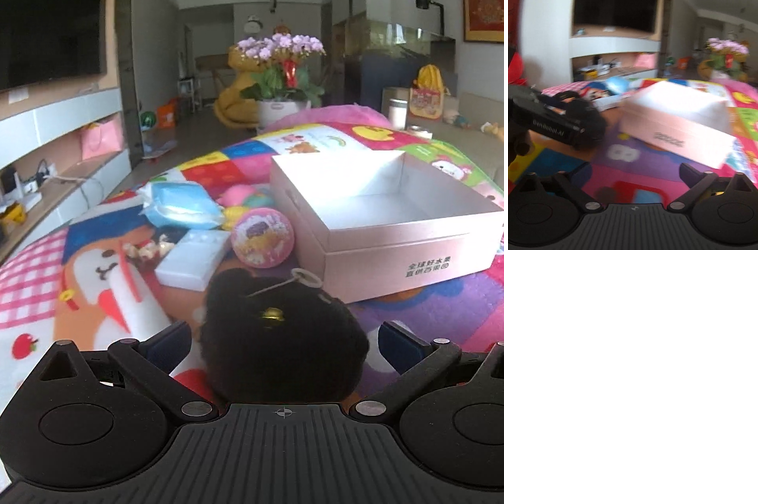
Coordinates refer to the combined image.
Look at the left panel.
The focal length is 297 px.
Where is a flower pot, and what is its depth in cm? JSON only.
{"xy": [278, 105], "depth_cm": 119.1}
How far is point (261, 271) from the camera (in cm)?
27.2
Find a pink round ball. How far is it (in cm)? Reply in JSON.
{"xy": [262, 239], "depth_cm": 26.1}
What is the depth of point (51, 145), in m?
1.389
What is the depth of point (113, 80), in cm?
173.6
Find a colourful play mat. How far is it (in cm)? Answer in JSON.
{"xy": [479, 326], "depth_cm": 20.3}
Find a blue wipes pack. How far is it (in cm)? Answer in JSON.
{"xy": [179, 204], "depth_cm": 27.3}
